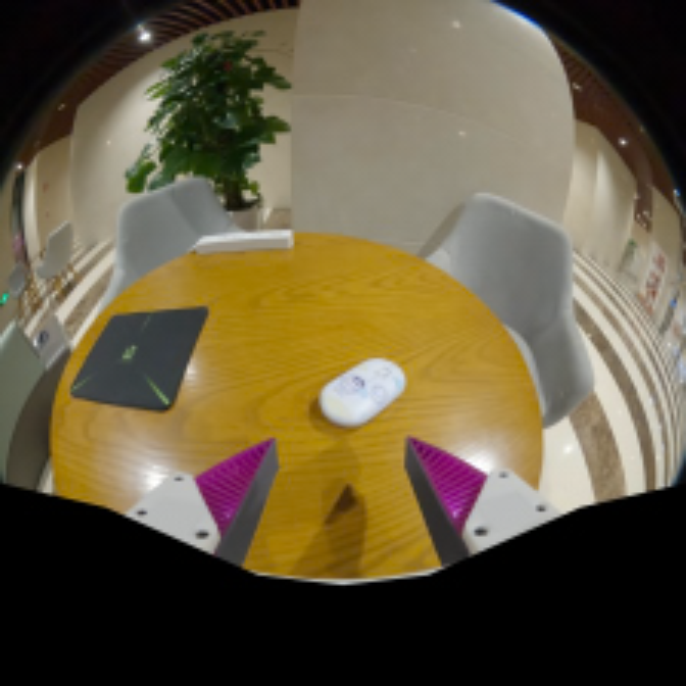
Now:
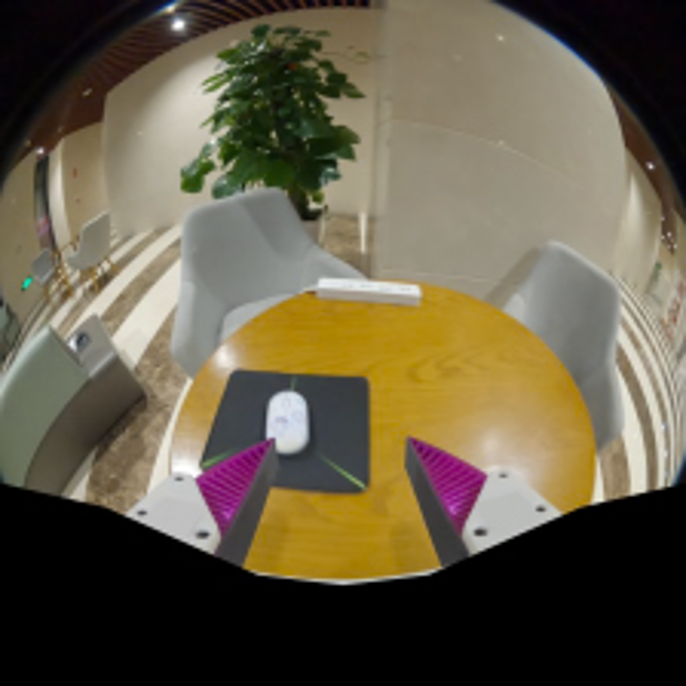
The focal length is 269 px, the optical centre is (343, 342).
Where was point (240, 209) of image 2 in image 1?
[167, 199]
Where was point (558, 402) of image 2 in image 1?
[460, 329]
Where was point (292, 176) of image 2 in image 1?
[219, 166]
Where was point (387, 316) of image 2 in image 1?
[253, 260]
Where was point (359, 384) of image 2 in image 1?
[199, 314]
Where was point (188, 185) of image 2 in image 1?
[132, 186]
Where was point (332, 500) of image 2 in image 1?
[140, 416]
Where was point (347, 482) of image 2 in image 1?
[154, 396]
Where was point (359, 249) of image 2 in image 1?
hidden
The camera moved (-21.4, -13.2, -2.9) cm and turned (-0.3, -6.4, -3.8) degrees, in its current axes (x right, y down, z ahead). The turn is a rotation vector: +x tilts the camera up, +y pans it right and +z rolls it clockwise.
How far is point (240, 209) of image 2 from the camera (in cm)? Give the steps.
Same point in image 1: (167, 199)
Lens distortion: too large to triangulate
Depth: about 97.3 cm
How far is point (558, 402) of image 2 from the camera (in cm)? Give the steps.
Same point in image 1: (460, 329)
Lens distortion: too large to triangulate
Depth: about 40.4 cm
